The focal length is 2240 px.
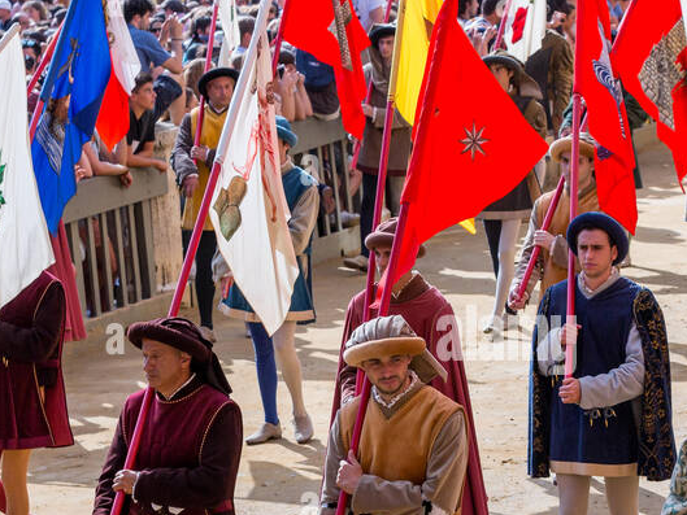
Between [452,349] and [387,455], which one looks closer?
[387,455]

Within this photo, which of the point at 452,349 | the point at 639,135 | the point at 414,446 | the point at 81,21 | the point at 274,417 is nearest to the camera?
the point at 414,446

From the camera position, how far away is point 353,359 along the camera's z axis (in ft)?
24.4

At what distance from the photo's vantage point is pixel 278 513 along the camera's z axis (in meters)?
11.3

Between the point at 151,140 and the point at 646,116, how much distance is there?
3526 mm

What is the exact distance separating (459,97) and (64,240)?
4133mm

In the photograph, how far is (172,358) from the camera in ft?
25.3

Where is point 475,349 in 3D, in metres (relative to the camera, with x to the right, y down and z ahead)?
(0.84, 0.59, 14.27)

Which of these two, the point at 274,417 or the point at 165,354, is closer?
the point at 165,354

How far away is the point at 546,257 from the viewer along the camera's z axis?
11.2 metres

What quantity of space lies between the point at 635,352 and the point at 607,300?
0.79ft

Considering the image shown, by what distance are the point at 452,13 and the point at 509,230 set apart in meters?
6.38

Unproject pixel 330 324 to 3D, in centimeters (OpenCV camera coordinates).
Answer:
(-9, 47, 1556)

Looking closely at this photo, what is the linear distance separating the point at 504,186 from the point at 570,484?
1.37 metres

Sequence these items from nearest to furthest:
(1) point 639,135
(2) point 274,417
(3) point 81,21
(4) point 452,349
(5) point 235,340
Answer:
(4) point 452,349 < (3) point 81,21 < (2) point 274,417 < (5) point 235,340 < (1) point 639,135

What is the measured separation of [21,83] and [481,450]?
3.72m

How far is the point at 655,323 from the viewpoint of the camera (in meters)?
9.06

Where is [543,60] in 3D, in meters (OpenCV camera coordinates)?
(1.46, -1.44, 16.42)

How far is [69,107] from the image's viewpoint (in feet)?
34.3

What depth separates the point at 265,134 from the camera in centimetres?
1116

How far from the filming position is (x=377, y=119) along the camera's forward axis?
15679 millimetres

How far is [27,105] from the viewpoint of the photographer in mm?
9658
